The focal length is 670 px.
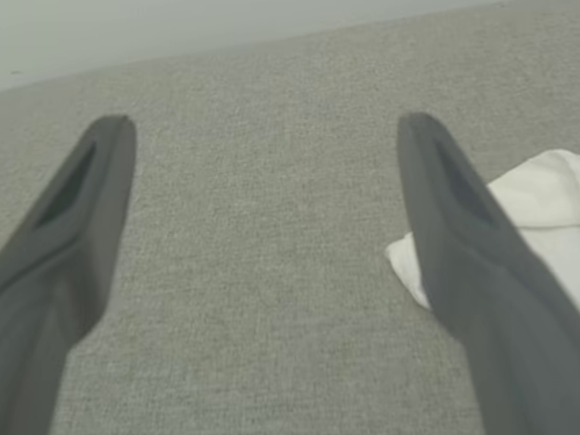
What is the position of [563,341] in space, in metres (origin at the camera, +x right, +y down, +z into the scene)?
(0.027, 0.012, 0.069)

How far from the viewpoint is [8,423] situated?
7.1cm

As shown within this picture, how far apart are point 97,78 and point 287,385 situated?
314 mm

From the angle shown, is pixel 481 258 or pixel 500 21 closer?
pixel 481 258

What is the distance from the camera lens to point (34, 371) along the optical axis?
7.7 cm

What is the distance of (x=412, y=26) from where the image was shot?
427mm

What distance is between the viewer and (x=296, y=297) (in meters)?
0.264

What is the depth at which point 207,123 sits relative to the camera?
38.0 cm

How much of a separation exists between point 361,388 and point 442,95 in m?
0.174

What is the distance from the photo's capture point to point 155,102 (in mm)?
417

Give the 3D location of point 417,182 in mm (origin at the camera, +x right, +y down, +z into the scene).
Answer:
(17, -5, 93)

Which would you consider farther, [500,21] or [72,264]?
[500,21]

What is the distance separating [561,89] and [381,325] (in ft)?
0.550

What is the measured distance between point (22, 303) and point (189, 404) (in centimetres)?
17.4

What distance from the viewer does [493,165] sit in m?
0.294

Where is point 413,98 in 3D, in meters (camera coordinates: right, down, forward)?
(0.065, -0.063, 0.349)

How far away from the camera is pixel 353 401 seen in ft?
0.752

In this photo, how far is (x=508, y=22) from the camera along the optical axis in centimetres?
40.1

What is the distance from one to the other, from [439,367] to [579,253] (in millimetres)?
62

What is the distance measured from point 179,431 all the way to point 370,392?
0.064 m
